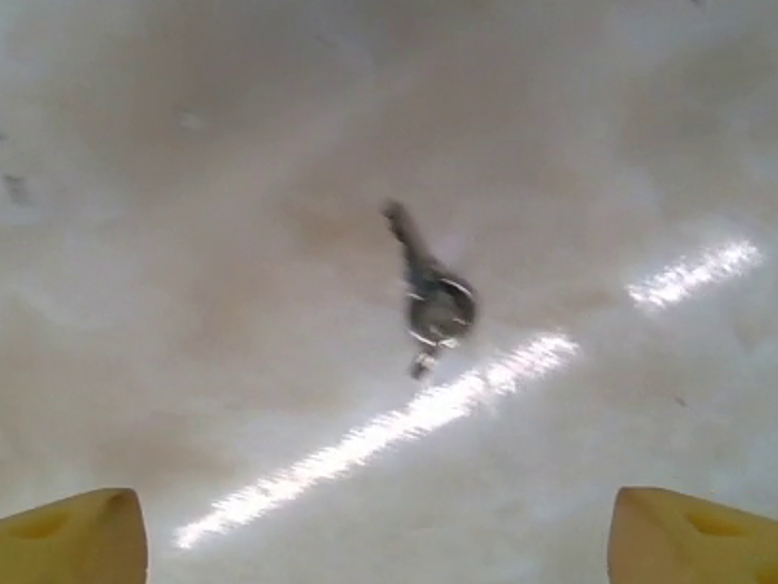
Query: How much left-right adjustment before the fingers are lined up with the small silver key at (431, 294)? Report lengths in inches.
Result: right by 0.4 in
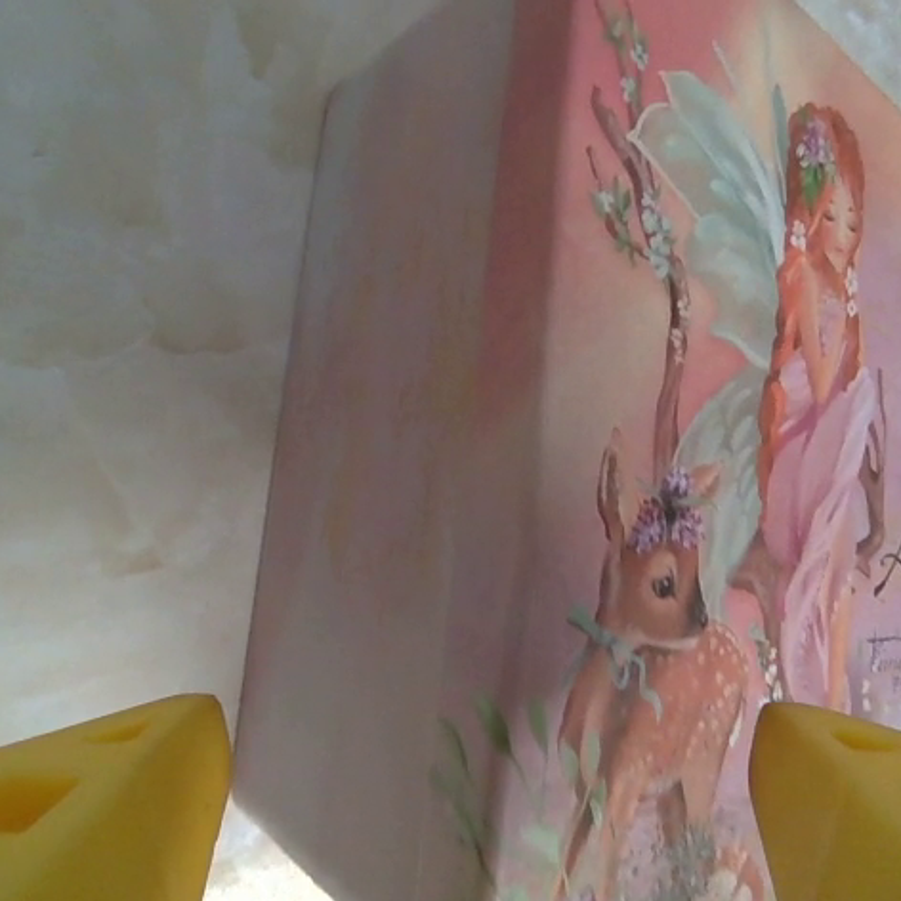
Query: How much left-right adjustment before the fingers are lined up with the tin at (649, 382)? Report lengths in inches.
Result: right by 0.9 in
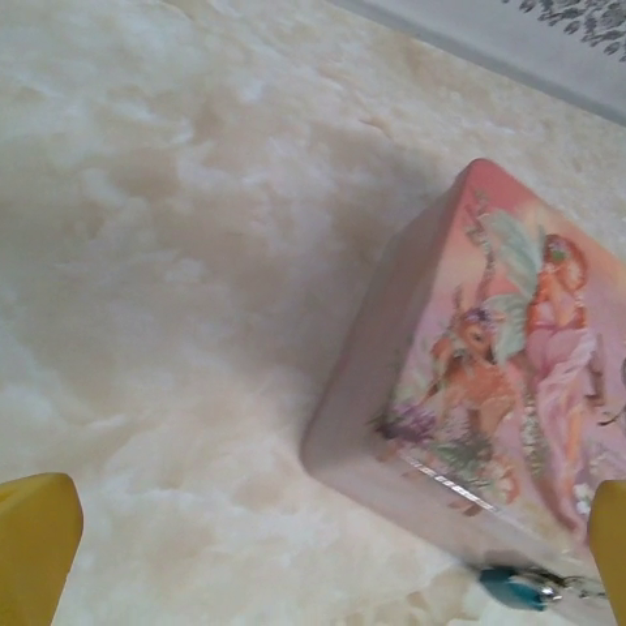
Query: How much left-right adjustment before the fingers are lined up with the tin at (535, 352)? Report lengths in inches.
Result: right by 3.7 in
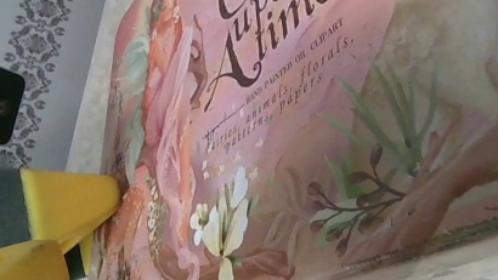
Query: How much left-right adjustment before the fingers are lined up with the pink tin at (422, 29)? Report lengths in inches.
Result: right by 1.0 in
